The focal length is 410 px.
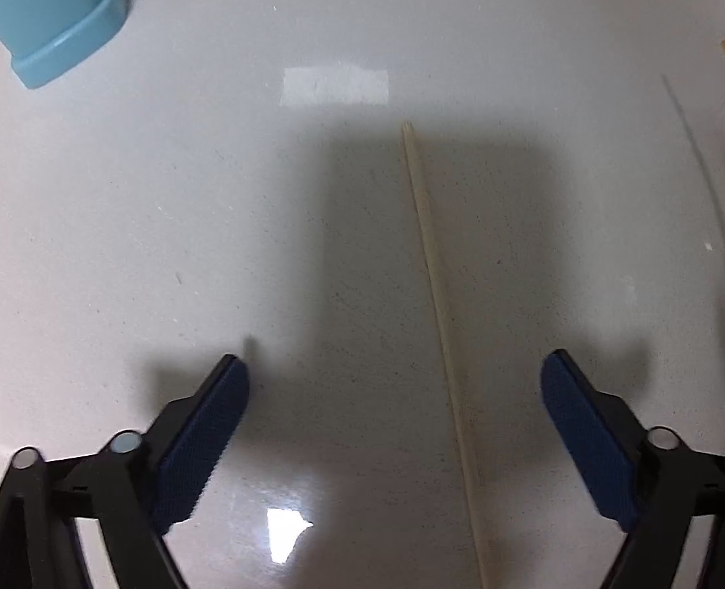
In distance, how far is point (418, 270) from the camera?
13.4 centimetres

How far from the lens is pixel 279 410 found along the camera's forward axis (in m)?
0.125

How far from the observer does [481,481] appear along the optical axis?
12.0 cm

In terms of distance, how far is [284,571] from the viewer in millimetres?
114

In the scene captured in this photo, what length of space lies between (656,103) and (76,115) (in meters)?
0.295

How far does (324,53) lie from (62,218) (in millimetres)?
136

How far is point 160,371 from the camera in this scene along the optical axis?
127 mm

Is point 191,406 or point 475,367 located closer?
point 191,406

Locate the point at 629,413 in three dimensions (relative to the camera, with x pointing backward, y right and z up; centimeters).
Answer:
(-7.5, 6.0, -2.9)

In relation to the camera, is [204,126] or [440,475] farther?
[204,126]

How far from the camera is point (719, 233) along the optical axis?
0.137 meters

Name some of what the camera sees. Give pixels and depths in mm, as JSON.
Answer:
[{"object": "tabletop", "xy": [134, 217], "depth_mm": 138}, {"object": "pale chopstick", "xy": [444, 322], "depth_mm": 130}]

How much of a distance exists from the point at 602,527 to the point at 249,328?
0.484 ft

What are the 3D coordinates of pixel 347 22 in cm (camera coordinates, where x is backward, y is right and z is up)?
(-15.7, -0.9, 12.4)

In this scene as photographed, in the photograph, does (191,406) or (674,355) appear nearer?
(191,406)

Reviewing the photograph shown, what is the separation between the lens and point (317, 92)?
148 millimetres

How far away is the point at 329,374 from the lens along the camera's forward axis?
12.8 cm

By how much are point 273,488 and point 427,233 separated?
0.100 m
